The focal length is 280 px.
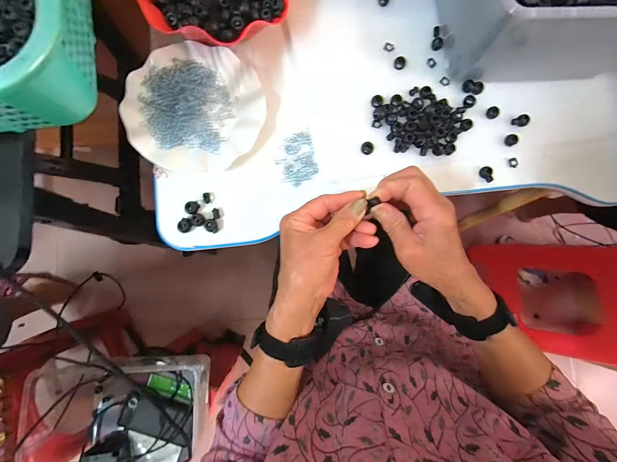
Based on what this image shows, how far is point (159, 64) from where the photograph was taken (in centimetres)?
38.2

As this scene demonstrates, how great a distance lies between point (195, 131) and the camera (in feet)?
1.270

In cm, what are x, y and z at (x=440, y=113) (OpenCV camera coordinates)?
(19.1, -17.1, 40.4)

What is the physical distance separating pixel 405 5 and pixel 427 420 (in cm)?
56.0

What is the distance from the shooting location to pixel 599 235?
91.4cm

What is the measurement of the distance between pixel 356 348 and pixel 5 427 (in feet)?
2.227

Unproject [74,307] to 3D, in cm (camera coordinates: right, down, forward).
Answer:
(-73.5, 24.0, 87.4)

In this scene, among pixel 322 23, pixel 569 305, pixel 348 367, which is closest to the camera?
pixel 348 367

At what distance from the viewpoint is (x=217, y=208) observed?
38.0 cm

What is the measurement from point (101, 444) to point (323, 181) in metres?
0.747

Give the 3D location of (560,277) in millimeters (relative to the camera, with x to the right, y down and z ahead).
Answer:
(938, 172, 1036)

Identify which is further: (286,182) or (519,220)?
(519,220)

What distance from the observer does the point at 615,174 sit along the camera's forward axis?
1.526 ft

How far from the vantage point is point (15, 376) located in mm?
547

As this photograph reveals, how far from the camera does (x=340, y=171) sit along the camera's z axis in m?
0.393

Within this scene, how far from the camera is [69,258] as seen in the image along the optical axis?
107.6 centimetres

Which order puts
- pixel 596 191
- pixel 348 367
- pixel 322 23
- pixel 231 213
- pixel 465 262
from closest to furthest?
1. pixel 465 262
2. pixel 348 367
3. pixel 231 213
4. pixel 322 23
5. pixel 596 191

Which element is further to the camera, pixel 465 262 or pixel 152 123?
pixel 152 123

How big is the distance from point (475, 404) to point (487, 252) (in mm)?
1207

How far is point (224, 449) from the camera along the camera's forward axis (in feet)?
0.934

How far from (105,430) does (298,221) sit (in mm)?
708

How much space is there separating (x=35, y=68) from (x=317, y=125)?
29.5cm
